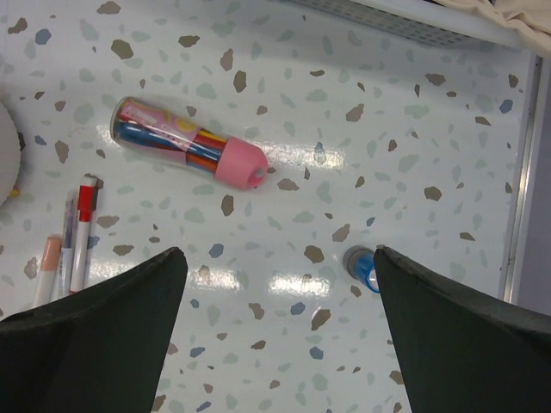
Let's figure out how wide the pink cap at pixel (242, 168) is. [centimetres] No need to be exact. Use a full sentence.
The real width of the pink cap at pixel (242, 168) is roughly 4 centimetres.
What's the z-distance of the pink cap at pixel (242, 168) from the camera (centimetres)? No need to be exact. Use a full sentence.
The z-distance from the camera to the pink cap at pixel (242, 168) is 29 centimetres.
